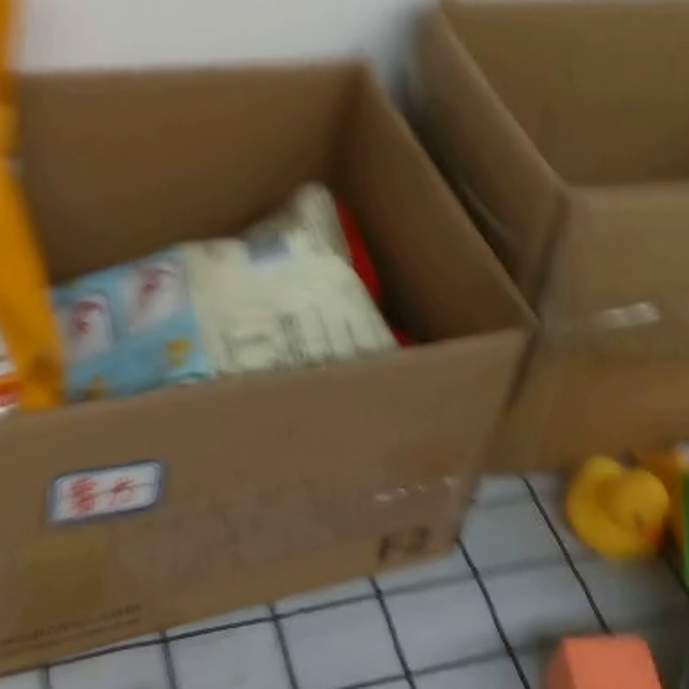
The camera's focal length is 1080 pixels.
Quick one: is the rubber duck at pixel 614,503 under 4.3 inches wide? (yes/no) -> yes
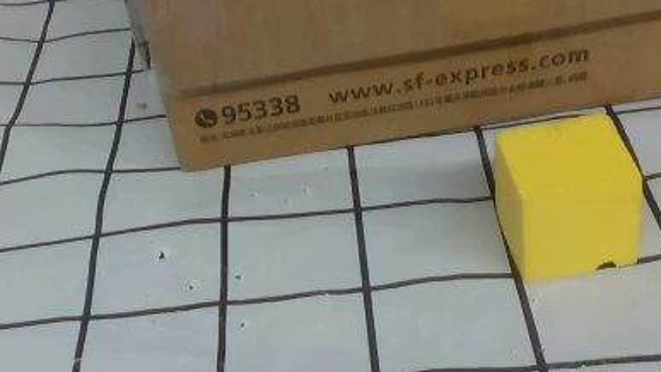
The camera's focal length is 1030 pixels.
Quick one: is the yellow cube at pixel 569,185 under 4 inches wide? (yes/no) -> yes
